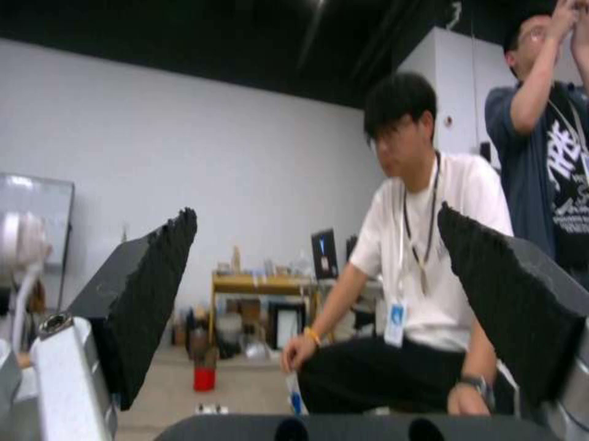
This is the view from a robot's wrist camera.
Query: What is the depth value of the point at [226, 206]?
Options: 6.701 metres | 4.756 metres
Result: 4.756 metres
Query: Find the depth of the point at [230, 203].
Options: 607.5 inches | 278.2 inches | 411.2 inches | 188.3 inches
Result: 188.3 inches
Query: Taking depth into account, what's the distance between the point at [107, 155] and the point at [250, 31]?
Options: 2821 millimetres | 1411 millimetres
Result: 2821 millimetres
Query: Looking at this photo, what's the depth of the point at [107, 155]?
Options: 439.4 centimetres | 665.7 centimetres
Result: 439.4 centimetres
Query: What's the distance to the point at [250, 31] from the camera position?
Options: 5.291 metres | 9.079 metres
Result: 5.291 metres
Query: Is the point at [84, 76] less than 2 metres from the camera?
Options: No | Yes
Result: No
